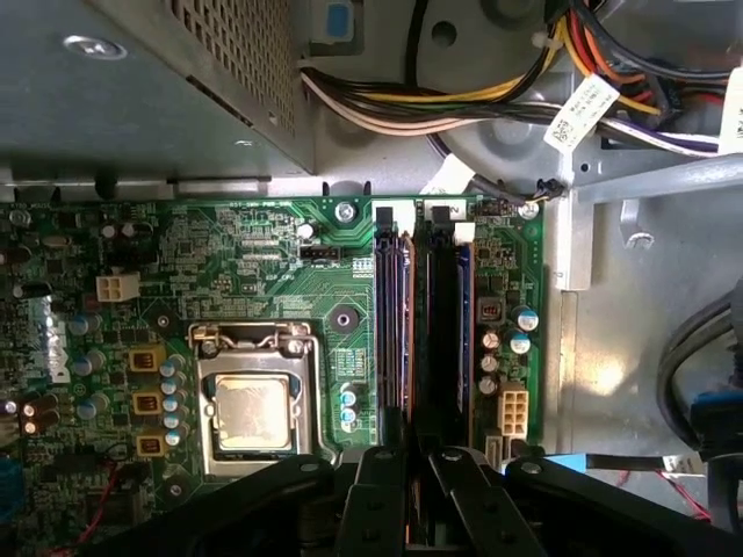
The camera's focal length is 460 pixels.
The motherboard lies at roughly 7 inches from the camera.
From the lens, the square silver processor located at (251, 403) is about 7 inches away.
